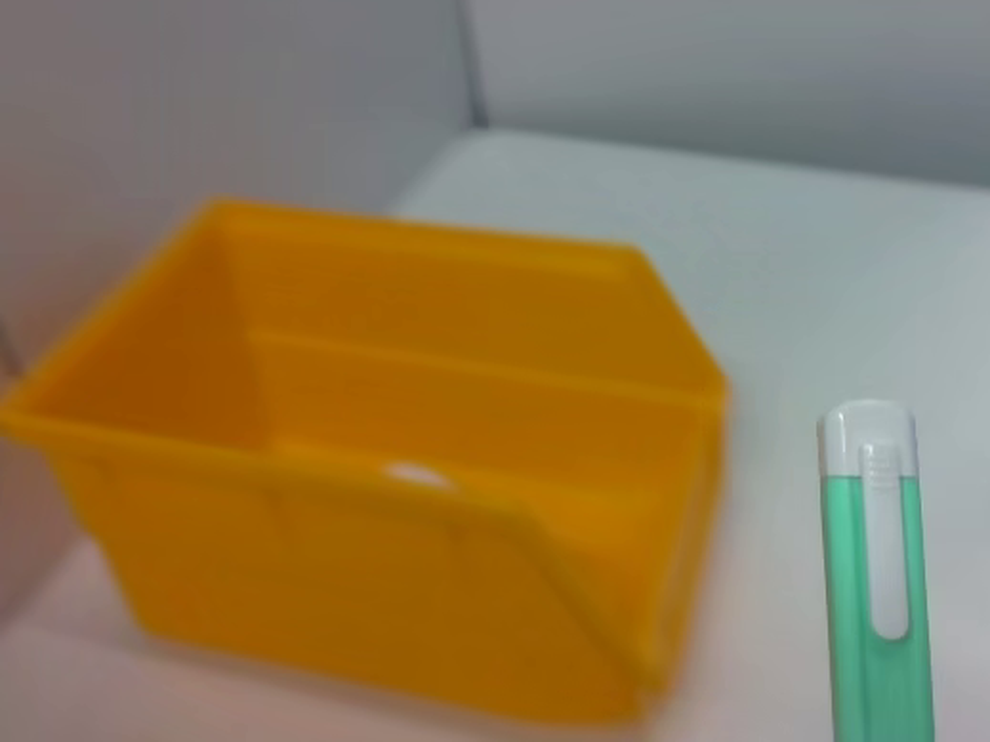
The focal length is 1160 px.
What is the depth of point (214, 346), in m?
0.485
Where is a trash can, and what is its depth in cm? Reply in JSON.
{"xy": [382, 552], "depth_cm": 36.9}
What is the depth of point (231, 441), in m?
0.503
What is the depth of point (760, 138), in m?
0.786
